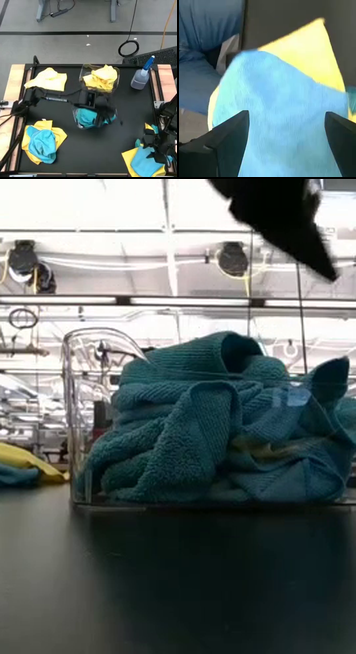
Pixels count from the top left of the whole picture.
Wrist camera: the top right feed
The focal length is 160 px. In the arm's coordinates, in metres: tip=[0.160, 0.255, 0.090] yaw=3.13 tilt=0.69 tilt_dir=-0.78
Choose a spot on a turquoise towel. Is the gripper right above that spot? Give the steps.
Turquoise towel: at (278, 98)
Spot straight below the gripper: (322, 111)
Offset right in the picture ~ -0.034 m
Offset up in the picture ~ 0.015 m
Picture right, in the arm's axes = (cos(yaw), sin(yaw)) = (cos(3.13), sin(3.13)) = (-1.000, 0.012)
Picture up, in the arm's axes = (-sin(yaw), cos(yaw)) = (-0.012, -1.000)
Move = offset right * picture right + offset up * picture up = -0.034 * (-1.000, 0.012) + 0.015 * (-0.012, -1.000) = (0.034, -0.015) m
Target = tip + move = (0.160, 0.255) + (0.034, -0.015) = (0.194, 0.240) m
Distance to move = sqrt(0.034**2 + (-0.015)**2) = 0.037 m
Lined up (within 0.02 m)? 0.037 >= 0.02, so no
